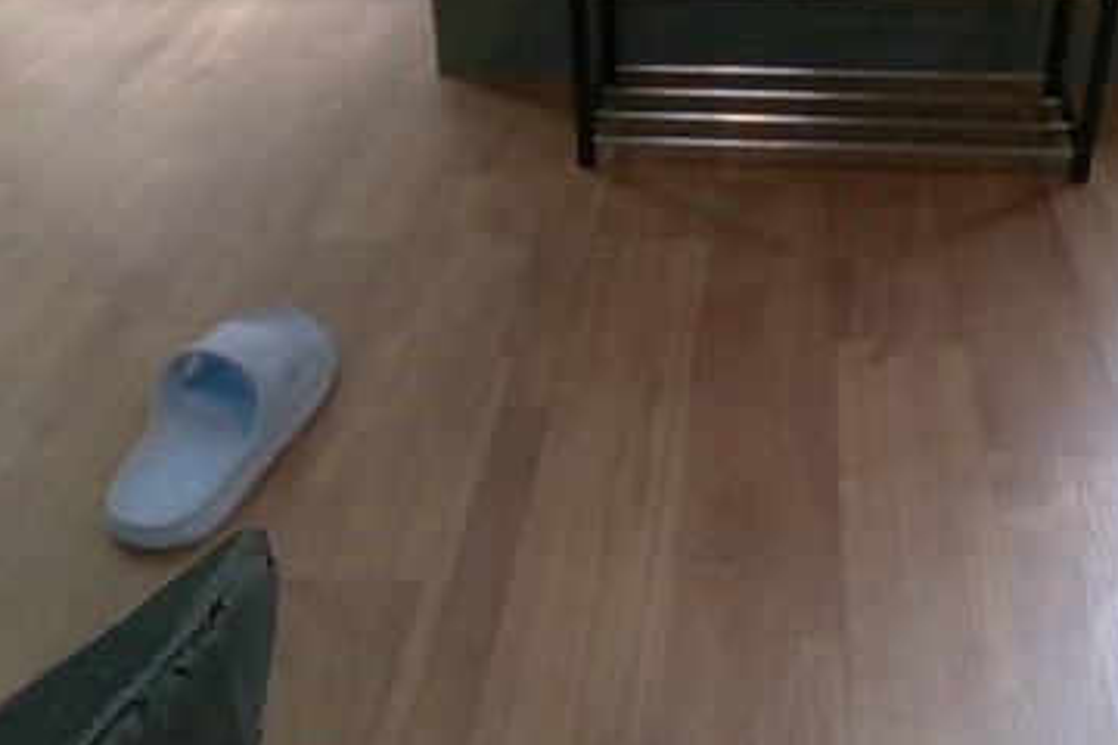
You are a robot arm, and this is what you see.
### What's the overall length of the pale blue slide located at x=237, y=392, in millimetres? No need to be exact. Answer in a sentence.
The maximum extent of the pale blue slide located at x=237, y=392 is roughly 204 mm.

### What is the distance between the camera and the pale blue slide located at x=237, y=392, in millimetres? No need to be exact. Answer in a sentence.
The z-distance from the camera to the pale blue slide located at x=237, y=392 is 857 mm.

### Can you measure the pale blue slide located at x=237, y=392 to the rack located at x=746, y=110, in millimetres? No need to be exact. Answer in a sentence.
distance from the pale blue slide located at x=237, y=392 to the rack located at x=746, y=110 is roughly 669 mm

